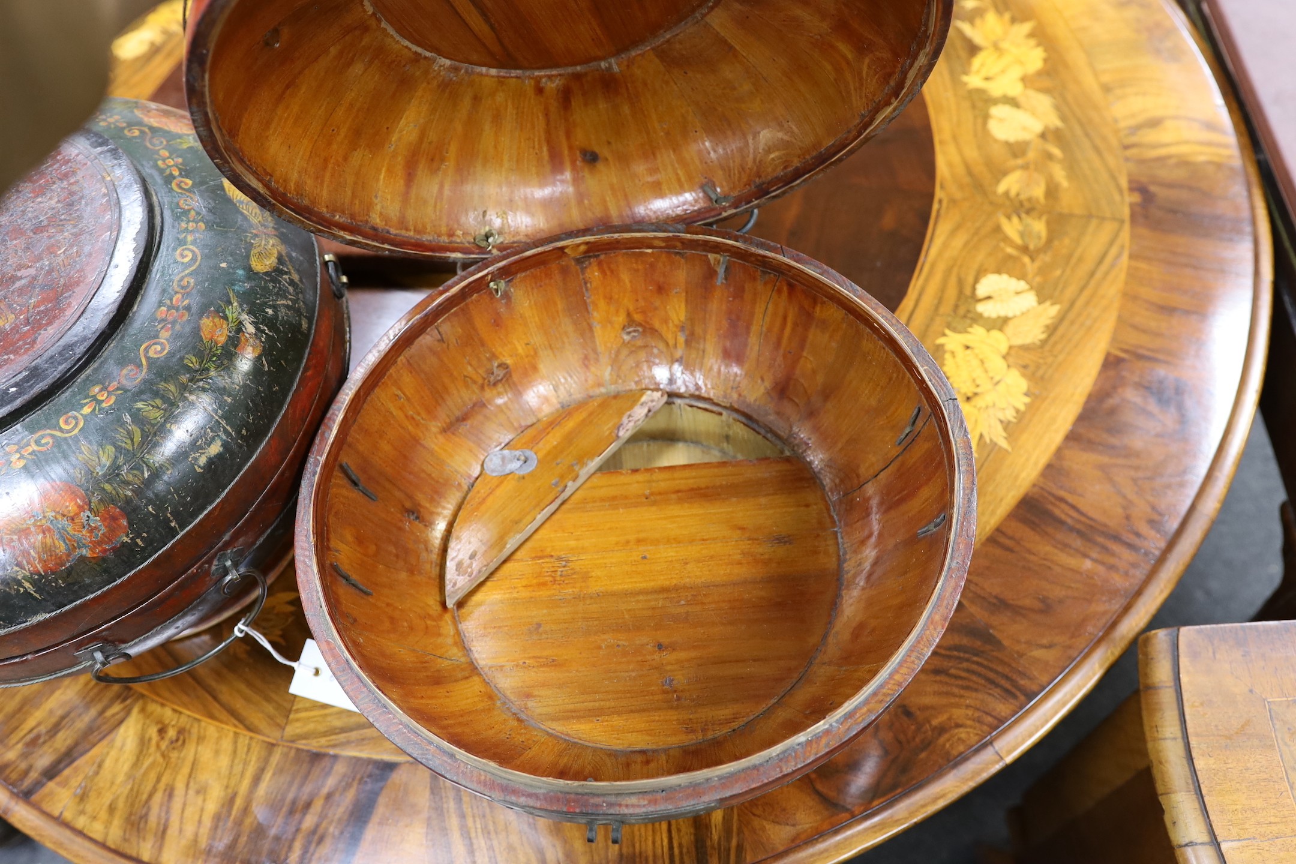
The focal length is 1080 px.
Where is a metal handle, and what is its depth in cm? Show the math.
Position in the image: (198, 659)
Edges: (101, 683), (267, 588)
Apparent span = √((267 - 101)² + (683 - 588)²) = 191 px
Physical span ≈ 10.2 cm
Depth = focal length · physical span / apparent span = 1080 · 10.2 / 191 = 57.7 cm
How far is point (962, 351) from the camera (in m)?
0.690
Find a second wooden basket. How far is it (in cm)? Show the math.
Position in the image: (650, 543)
Edges: (307, 605), (971, 450)
Apparent span = √((971 - 307)² + (605 - 450)²) = 682 px
Physical span ≈ 40.0 cm
Depth = focal length · physical span / apparent span = 1080 · 40.0 / 682 = 63.3 cm
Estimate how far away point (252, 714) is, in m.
0.624
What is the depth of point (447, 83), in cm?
63.4
